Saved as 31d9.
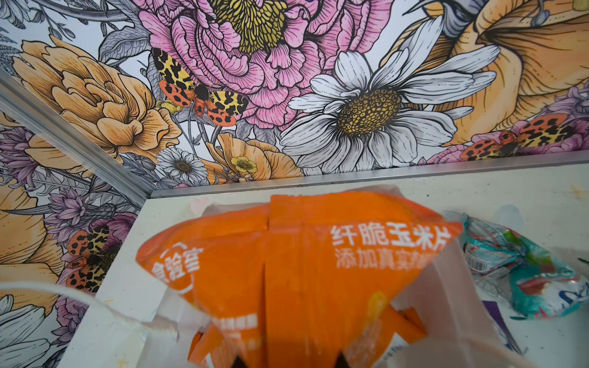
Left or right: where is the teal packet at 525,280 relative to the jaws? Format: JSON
{"value": "right"}
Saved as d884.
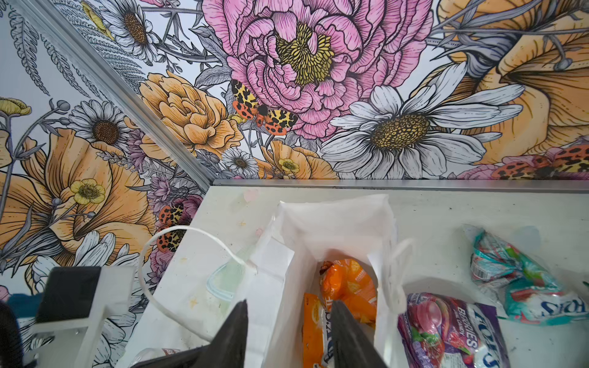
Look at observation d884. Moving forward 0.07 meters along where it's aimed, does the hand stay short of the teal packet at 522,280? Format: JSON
{"value": true}
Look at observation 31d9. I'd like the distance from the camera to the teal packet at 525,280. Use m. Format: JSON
{"value_m": 0.237}
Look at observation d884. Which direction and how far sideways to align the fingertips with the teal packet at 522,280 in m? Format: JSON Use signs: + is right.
{"right_m": 0.327}
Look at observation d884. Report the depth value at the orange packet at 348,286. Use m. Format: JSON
{"value_m": 0.309}
